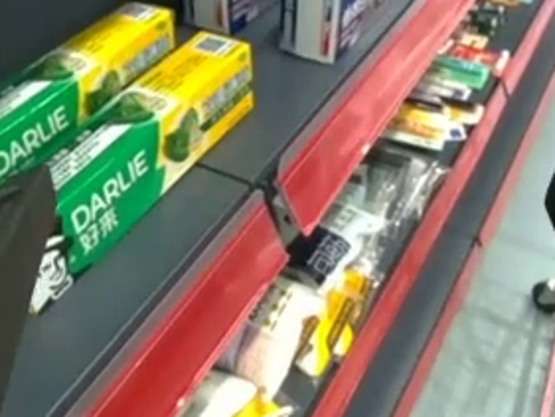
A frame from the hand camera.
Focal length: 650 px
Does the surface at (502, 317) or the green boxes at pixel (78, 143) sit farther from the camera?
the surface at (502, 317)
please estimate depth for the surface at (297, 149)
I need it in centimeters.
38.1 centimeters
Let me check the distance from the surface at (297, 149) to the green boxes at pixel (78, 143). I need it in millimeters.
126 millimeters
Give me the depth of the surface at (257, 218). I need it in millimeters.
349 millimeters
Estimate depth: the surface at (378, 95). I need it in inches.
18.1 inches
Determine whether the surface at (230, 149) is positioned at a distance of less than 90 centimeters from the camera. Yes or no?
yes
